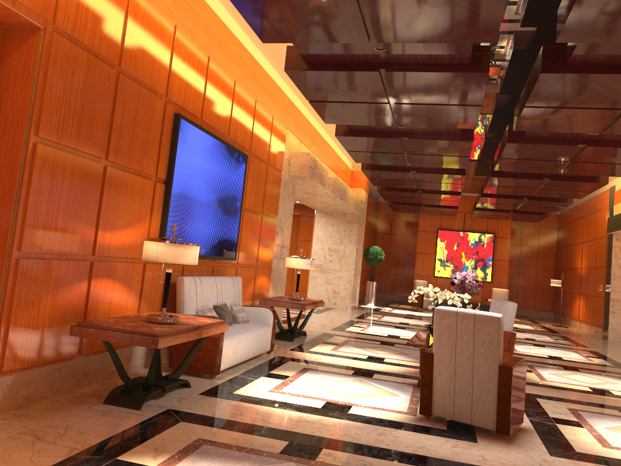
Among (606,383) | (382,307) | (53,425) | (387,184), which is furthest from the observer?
(382,307)

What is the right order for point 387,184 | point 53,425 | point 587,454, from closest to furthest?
point 53,425
point 587,454
point 387,184

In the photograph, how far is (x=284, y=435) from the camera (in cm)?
374

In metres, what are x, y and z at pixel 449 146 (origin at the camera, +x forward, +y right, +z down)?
(8.64, 2.24, -1.04)

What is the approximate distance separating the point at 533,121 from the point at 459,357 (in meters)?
3.78

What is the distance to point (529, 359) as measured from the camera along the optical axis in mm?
8783

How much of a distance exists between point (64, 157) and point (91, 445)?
202 cm

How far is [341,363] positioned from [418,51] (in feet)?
12.5

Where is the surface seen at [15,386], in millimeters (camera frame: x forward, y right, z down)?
(3738, -2052, 1215)

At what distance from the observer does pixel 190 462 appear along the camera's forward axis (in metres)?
3.11

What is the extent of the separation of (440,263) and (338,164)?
24.5ft

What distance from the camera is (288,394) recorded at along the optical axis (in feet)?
16.1

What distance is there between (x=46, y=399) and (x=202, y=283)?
6.76ft

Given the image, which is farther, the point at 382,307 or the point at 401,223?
the point at 401,223

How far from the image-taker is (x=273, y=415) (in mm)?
4206

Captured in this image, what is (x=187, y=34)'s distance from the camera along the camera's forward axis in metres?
5.67

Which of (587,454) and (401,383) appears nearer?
(587,454)

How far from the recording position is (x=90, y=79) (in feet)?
13.7

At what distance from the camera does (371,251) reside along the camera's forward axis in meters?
17.4

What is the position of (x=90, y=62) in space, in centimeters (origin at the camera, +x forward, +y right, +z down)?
(417, -171, -116)

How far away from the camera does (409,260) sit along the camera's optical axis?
21.8 meters

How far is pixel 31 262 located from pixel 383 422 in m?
2.92

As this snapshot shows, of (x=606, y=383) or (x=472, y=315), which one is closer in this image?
(x=472, y=315)
